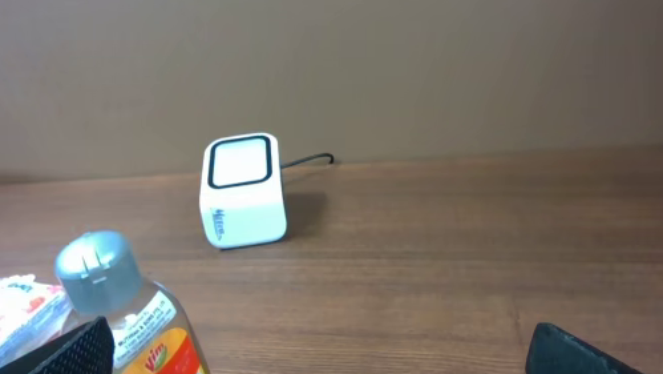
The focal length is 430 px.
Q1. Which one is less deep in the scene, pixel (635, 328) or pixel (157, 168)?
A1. pixel (635, 328)

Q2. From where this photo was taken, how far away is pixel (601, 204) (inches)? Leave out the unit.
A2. 18.1

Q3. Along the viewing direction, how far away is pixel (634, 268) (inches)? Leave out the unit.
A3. 14.5

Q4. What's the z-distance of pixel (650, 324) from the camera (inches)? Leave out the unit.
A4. 12.5

